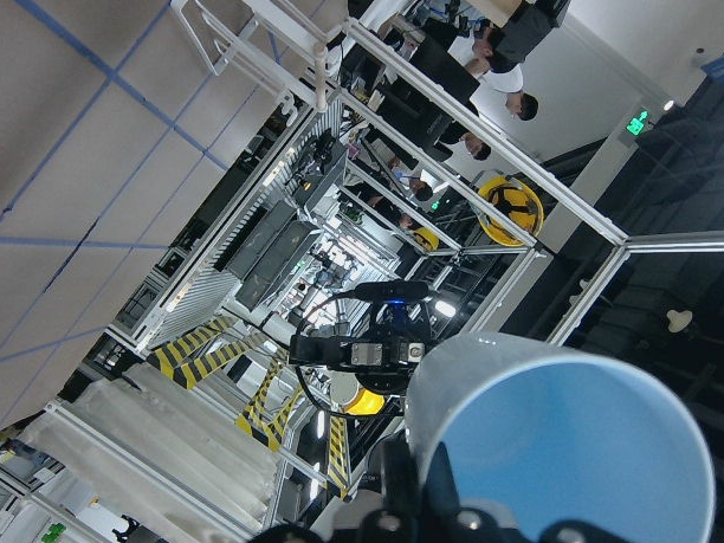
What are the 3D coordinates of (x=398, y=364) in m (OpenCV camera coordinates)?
(0.033, 0.084, 0.494)

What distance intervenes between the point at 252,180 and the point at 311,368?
1.382m

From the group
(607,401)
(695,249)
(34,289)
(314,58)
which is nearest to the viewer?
(607,401)

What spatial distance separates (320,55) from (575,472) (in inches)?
22.89

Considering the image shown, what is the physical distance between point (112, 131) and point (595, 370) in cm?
72.0

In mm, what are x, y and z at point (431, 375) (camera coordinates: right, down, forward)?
(22, 33, 172)

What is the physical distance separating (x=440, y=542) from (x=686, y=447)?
77mm

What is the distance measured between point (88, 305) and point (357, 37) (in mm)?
854

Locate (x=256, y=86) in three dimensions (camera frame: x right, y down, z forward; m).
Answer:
(-0.214, -0.373, 1.116)

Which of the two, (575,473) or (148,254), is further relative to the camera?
(148,254)

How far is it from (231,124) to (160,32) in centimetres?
47.2

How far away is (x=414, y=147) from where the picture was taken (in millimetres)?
1948

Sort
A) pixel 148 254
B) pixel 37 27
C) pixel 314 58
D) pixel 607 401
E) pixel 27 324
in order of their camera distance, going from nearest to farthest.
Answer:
pixel 607 401 < pixel 37 27 < pixel 314 58 < pixel 27 324 < pixel 148 254

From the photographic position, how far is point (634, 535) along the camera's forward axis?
0.516 feet

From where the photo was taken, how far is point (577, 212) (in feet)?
4.479

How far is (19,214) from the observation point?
0.664 meters

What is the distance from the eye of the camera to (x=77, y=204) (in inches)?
30.55

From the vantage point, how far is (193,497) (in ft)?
5.134

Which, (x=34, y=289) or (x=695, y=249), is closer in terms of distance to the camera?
(x=34, y=289)

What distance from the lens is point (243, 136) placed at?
1.275 meters

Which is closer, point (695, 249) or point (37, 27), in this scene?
point (37, 27)

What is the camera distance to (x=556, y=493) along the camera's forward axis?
7.25 inches

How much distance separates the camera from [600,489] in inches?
6.75
